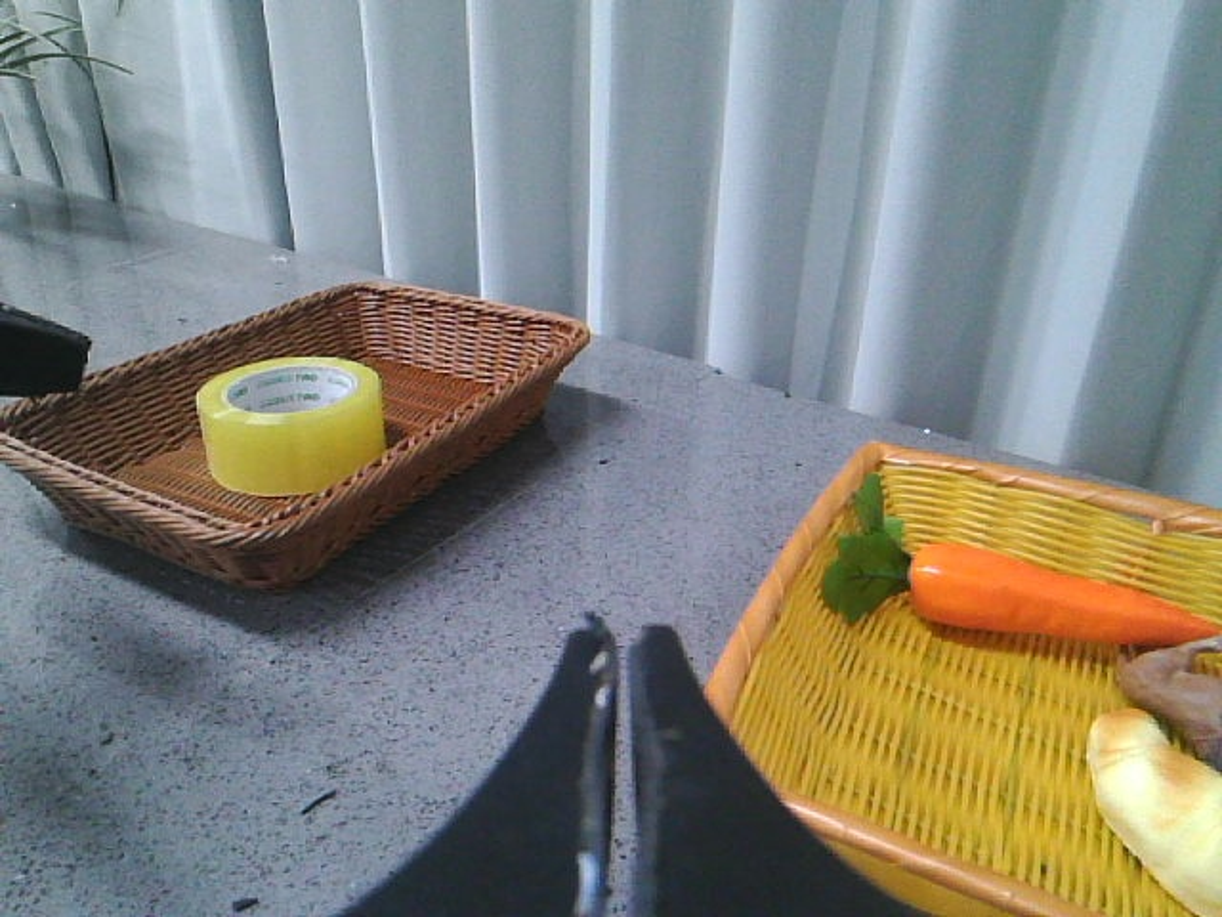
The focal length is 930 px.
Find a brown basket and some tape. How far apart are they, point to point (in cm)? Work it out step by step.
Brown basket: at (468, 409), depth ~ 56.7 cm
Tape: at (293, 423), depth ~ 54.9 cm
Offset across the image ~ 10.0 cm
Depth offset = 56.7 - 54.9 = 1.8 cm
Distance = sqrt(offset across the image**2 + depth offset**2) = sqrt(10.0**2 + 1.8**2) = 10.2 cm
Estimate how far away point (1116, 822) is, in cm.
36.1
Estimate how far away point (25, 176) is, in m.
1.361
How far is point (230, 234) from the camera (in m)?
1.148
